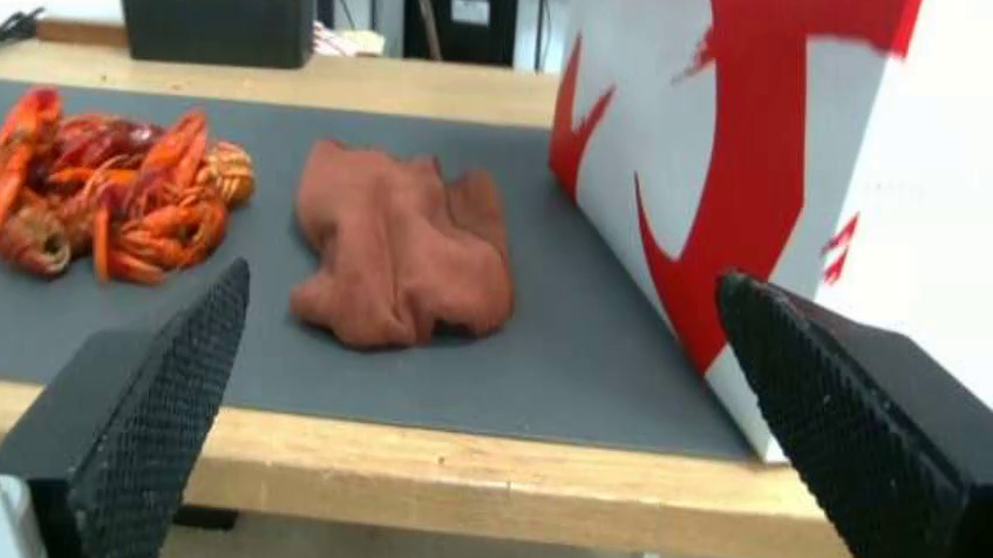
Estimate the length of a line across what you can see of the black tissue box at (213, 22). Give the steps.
Actual size ≈ 23.8 cm
Opposite edges: (124, 17), (312, 29)
Size in the image = sqrt((312 - 124)^2 + (29 - 17)^2) = 188 px
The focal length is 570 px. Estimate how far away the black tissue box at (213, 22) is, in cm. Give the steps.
Depth = focal length * actual size / size in the image = 570 * 23.8 / 188 = 72.2 cm
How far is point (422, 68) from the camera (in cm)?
81.6
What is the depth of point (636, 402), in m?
0.275
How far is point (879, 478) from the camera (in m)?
0.081
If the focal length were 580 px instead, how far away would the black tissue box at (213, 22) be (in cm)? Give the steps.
Depth = focal length * actual size / size in the image = 580 * 23.8 / 188 = 73.4 cm
